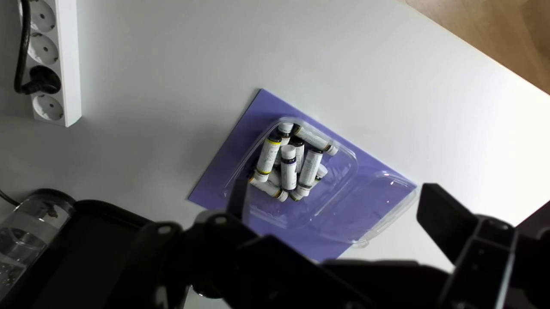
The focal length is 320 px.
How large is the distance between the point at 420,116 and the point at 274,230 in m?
0.335

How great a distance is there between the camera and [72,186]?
0.573 metres

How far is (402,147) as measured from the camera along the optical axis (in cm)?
51.9

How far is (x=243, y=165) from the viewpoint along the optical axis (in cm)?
53.8

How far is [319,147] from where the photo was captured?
1.619 feet

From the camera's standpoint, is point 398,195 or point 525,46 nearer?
point 525,46

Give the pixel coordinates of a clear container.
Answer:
[338,175]

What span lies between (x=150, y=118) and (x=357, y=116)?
32.4 cm

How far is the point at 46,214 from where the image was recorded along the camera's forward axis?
56.1cm

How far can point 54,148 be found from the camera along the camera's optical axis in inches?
20.86

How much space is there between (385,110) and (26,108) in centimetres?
55.7

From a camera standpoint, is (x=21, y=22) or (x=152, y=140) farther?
(x=152, y=140)

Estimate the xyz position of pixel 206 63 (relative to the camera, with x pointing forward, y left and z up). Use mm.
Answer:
(449, 101, 132)

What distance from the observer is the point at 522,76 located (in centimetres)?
47.3

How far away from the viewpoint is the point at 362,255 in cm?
66.0

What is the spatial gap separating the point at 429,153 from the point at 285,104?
0.256 metres

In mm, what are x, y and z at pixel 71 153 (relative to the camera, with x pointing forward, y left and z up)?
(536, 348, 4)

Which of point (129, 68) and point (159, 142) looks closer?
point (129, 68)
